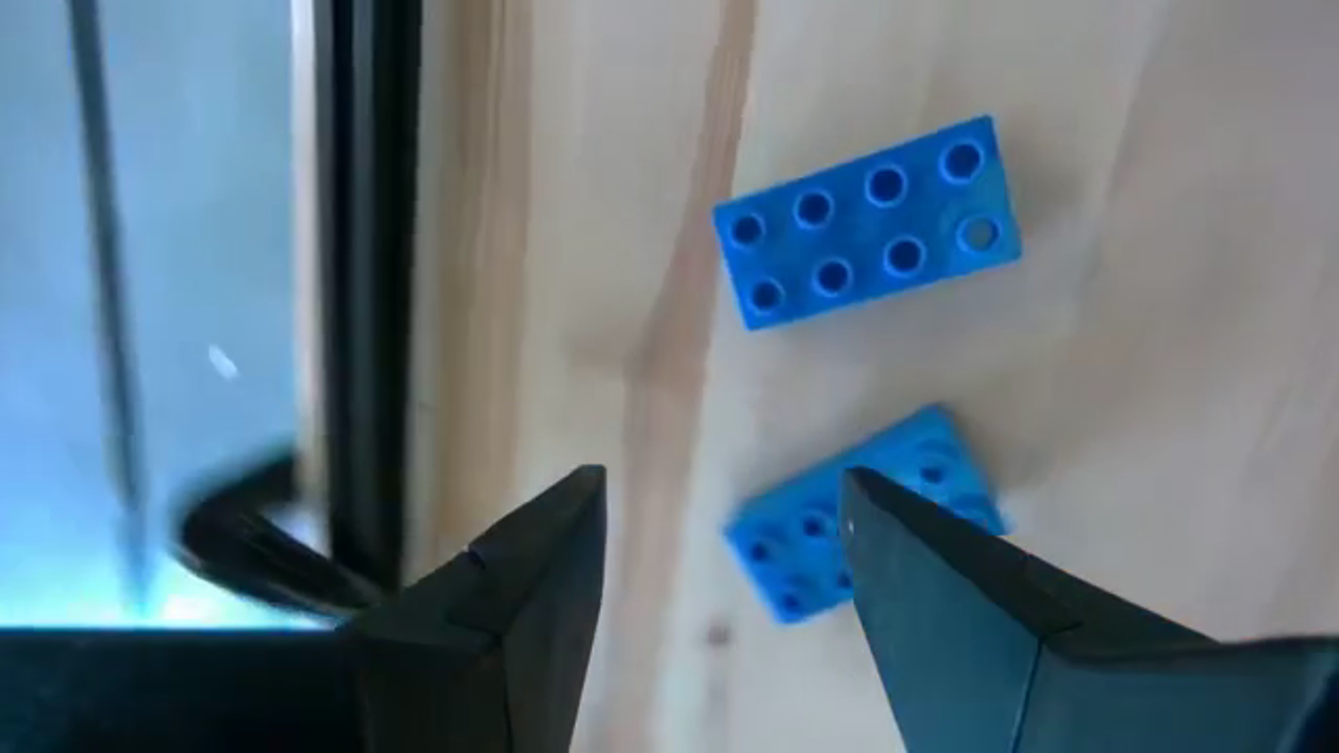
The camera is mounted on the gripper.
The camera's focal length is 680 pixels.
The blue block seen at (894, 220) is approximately 3 cm in width.
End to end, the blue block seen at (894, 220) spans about 6 cm.
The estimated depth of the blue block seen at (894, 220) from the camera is 15 cm.
